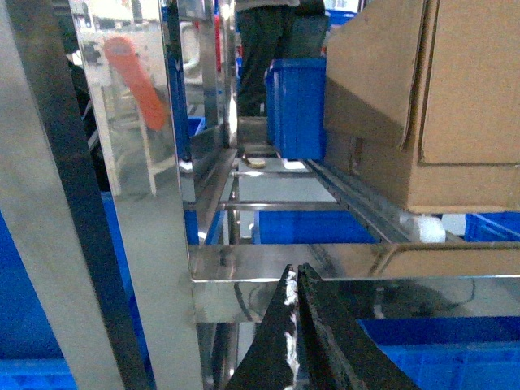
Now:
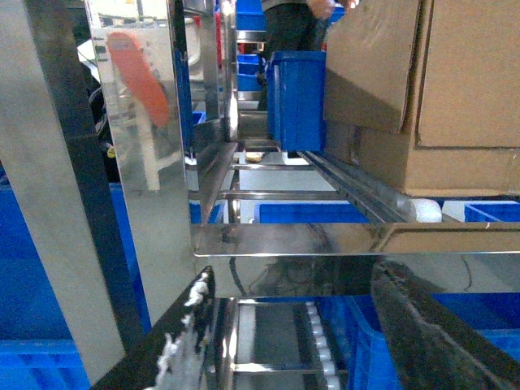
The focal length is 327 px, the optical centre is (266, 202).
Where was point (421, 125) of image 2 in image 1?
[424, 141]
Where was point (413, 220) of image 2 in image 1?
[416, 239]
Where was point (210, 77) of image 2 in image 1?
[209, 81]
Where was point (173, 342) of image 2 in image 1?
on the gripper
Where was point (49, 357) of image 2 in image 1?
[43, 377]
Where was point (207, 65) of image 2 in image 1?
[206, 69]
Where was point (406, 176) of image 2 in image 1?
[409, 193]
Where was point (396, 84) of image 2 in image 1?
[398, 98]
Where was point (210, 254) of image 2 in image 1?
[208, 279]
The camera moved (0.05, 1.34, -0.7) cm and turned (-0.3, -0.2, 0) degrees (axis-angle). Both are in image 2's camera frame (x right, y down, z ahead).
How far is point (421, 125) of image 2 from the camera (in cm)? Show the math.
In image 1: (424, 141)
Lens distortion: small
With the camera's turn undone = (424, 141) rotated by (0.3, 0.2, 0) degrees = (426, 139)
Shift in y = 139 - 125 = 14 px
Pixels from centre = 139 - 202 = -63 px
Depth = (focal length * move down - pixels from centre * move ahead) / shift = (327 * 1.34 - (-63) * (-0.7)) / 14 = (438.18 - 44.1) / 14 = 394.08 / 14 = 28.1 cm
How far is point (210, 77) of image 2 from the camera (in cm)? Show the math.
In image 1: (209, 81)
Lens distortion: small
With the camera's turn undone = (209, 81) rotated by (0.3, 0.2, 0) degrees = (210, 79)
Shift in y = 79 - 77 = 2 px, too small to triangulate
Estimated depth ≈ 82.6 cm
